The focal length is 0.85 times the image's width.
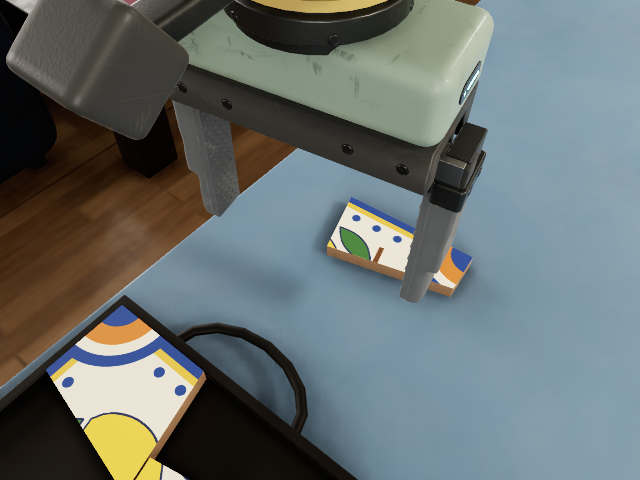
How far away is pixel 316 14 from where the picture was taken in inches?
6.10

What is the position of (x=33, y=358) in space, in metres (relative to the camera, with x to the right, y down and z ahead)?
(-0.617, 0.255, 1.182)

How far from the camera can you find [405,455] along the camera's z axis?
26.9 cm

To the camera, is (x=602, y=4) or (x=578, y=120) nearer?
(x=578, y=120)

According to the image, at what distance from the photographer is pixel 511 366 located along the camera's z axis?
29.9 centimetres

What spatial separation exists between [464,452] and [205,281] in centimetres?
17.2

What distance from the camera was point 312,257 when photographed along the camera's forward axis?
1.123ft

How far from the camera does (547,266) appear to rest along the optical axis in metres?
0.341

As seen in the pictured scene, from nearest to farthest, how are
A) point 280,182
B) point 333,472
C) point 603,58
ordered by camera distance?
point 333,472, point 280,182, point 603,58

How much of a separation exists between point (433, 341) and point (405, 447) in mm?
62

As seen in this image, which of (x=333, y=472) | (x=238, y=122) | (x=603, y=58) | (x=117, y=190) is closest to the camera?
(x=238, y=122)

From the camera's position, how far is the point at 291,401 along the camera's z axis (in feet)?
0.935

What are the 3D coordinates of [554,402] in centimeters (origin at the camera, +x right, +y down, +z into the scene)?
(12.2, 8.5, 28.7)

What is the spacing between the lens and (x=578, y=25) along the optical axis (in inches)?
20.19

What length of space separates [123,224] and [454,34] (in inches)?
53.69

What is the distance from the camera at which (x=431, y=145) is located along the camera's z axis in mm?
174

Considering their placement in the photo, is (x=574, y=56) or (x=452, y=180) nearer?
(x=452, y=180)

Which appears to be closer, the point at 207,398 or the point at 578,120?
the point at 207,398

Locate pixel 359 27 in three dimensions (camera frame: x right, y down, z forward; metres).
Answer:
(0.011, -0.061, 0.158)

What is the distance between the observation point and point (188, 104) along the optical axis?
21.7 cm

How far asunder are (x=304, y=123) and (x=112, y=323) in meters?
0.162

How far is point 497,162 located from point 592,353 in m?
0.153

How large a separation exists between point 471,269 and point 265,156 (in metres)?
1.292
